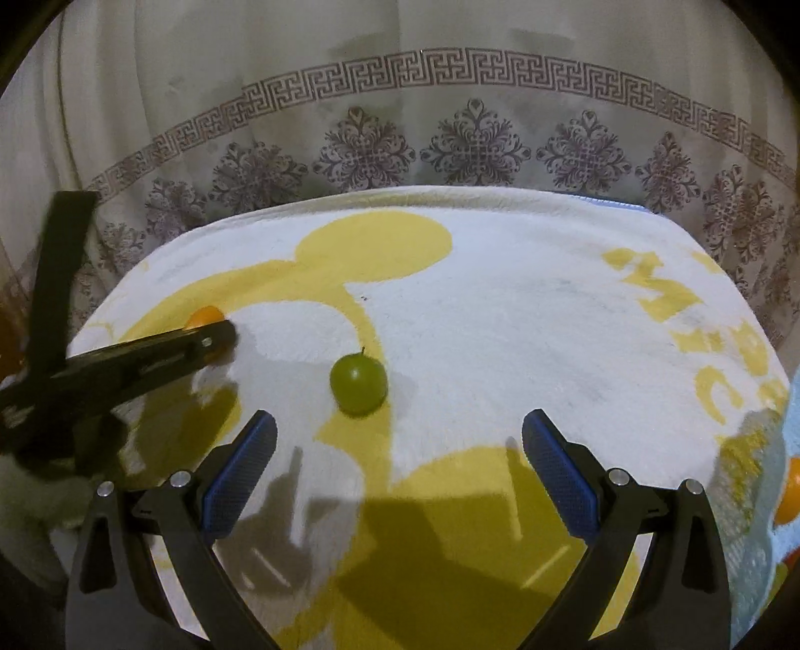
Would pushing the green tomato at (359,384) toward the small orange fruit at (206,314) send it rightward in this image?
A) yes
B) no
B
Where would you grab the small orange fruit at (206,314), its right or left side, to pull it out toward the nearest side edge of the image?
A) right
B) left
B
